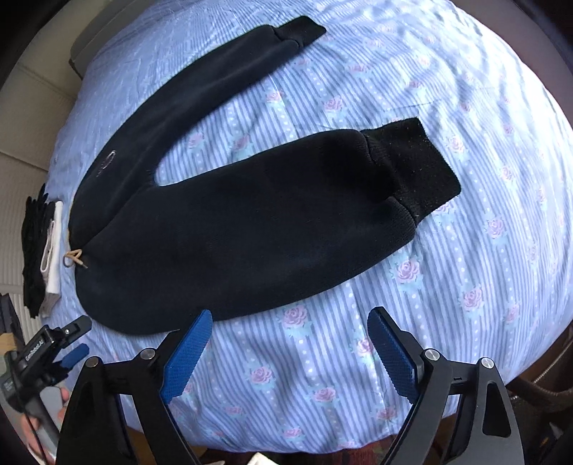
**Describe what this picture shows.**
A black garment is spread out on a blue striped, floral bed sheet, with black and blue gripper fingers reaching in from the bottom.

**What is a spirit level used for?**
A spirit level is used to check whether a surface is perfectly horizontal or vertical.

**Quick one: the point at (331, 146) or the pants at (233, 222), which is farther out from the camera?**
The pants at (233, 222).

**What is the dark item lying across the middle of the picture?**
A piece of black clothing

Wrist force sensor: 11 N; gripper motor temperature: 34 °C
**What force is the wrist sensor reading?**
The wrist force sensor reads 11 N.

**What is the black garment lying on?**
It is lying on a light blue striped sheet with pink flowers.

